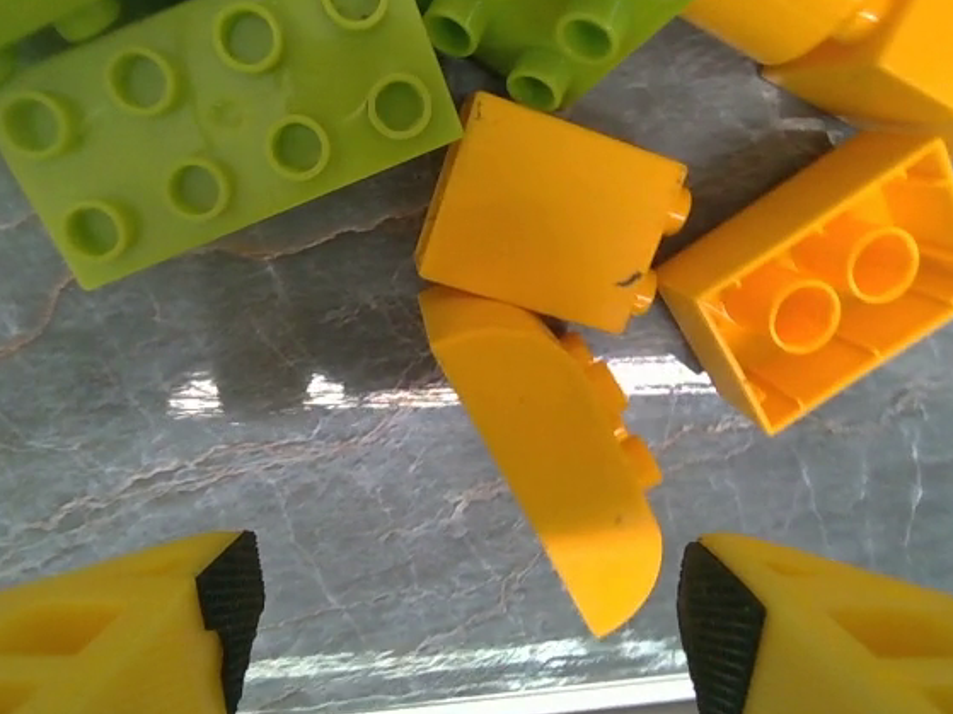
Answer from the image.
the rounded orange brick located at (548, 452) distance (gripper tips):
2 cm.
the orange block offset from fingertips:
Right: 1 cm / up: 4 cm / forward: 4 cm.
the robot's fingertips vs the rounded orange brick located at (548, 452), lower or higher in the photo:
Lower.
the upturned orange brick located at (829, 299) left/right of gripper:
Right.
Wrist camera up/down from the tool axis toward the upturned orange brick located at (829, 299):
Up.
